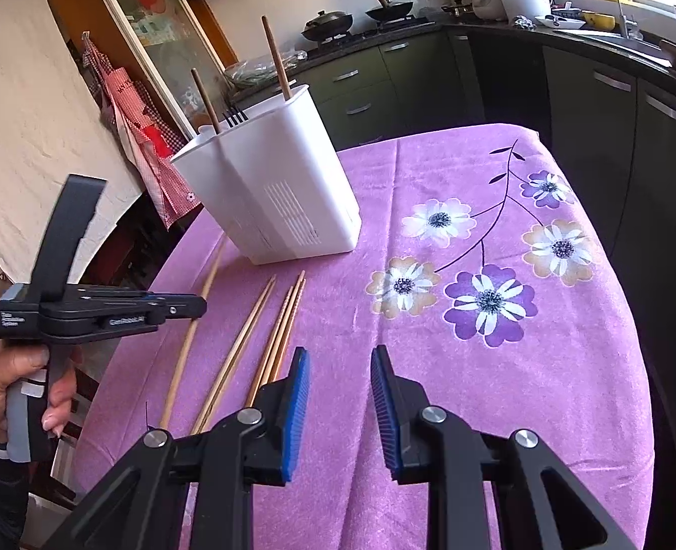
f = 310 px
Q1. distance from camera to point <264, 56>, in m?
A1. ~1.459 metres

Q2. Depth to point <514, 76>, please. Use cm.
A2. ~86.4 centimetres

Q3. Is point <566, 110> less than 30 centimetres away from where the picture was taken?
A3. no

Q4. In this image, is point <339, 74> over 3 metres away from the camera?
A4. no

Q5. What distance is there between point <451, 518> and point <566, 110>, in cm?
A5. ~106.9 centimetres

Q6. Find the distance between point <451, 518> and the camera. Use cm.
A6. ~4.4 centimetres

